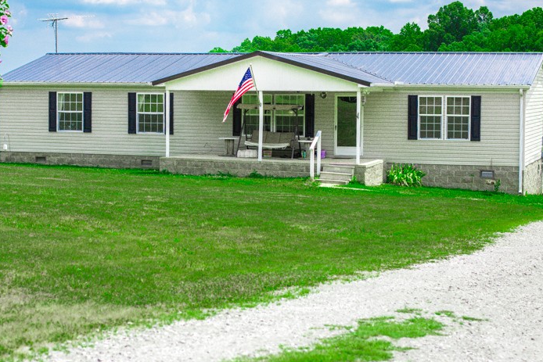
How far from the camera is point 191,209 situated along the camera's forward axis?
55.8 ft

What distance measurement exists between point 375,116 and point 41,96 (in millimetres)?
10609

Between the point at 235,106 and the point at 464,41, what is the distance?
45568 mm

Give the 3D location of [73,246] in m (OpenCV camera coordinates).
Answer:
(-2.88, 0.96, 12.52)

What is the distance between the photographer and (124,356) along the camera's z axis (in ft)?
23.2

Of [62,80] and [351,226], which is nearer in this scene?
[351,226]

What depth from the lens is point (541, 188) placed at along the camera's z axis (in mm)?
28227

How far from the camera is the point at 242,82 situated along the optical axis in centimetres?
2375

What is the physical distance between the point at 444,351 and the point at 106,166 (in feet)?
68.1

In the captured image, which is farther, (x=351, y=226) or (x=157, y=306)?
(x=351, y=226)

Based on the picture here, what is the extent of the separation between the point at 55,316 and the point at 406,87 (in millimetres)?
17565

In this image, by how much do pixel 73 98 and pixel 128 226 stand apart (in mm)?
13531

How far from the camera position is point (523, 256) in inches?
516

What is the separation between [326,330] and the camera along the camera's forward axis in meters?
8.07

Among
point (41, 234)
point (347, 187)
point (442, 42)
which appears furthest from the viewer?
point (442, 42)

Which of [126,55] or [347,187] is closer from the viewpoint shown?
[347,187]

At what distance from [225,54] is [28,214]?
1727cm

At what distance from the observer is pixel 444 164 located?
958 inches

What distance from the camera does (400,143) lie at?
24716mm

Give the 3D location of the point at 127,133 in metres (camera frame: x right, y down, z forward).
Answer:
(-4.47, -1.49, 26.86)

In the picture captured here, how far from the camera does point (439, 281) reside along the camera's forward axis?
10757mm

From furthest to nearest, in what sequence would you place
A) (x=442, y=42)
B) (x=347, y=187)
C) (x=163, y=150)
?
(x=442, y=42) > (x=163, y=150) > (x=347, y=187)

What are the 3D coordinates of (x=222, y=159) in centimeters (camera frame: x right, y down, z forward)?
(-137, -62, 2439)
